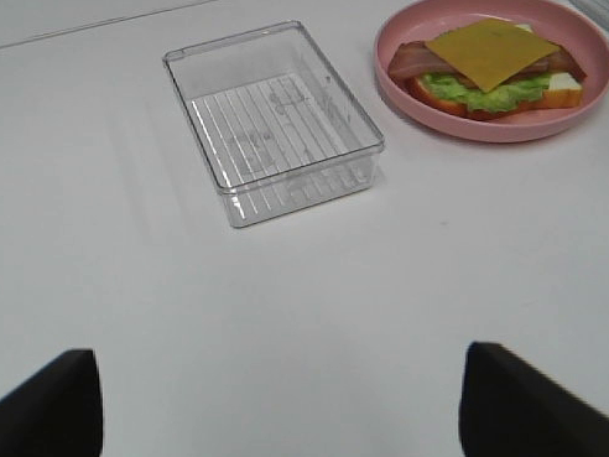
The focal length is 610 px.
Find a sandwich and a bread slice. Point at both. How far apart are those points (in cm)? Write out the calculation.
Sandwich: at (488, 69), depth ≈ 53.0 cm
Bread slice: at (562, 94), depth ≈ 52.5 cm
Difference across the image ≈ 6.5 cm
Depth difference = 53.0 - 52.5 = 0.5 cm
Distance = sqrt(difference across the image^2 + depth difference^2) = sqrt(6.5^2 + 0.5^2) = 6.5 cm
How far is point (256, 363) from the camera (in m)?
0.397
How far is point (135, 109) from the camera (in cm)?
57.8
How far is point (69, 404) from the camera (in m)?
0.103
